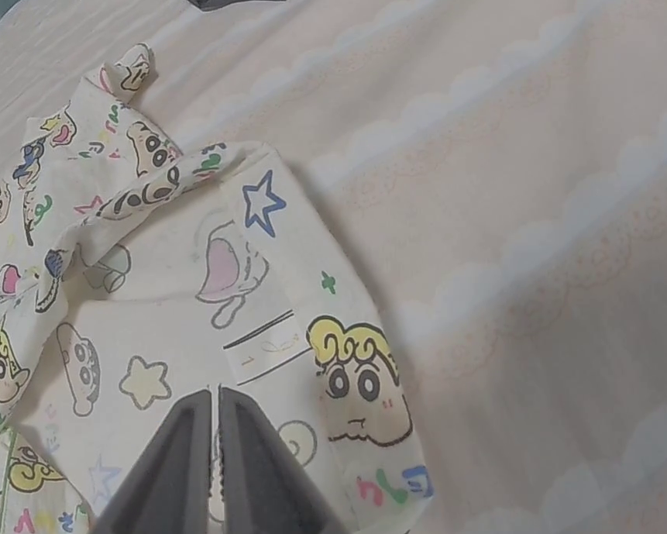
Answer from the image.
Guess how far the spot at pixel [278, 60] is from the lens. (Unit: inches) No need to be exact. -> 9
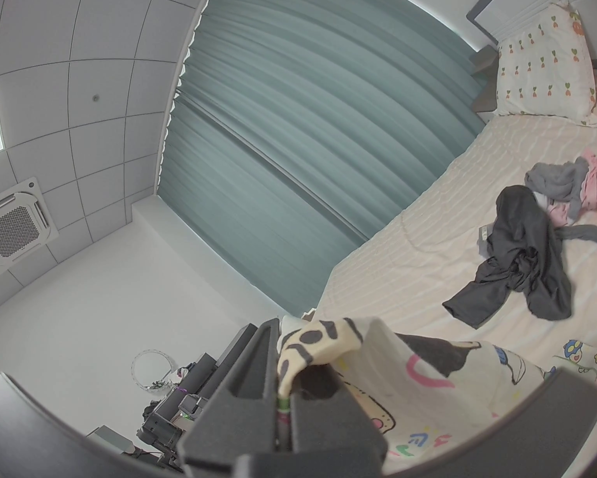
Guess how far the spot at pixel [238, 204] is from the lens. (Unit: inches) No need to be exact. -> 84
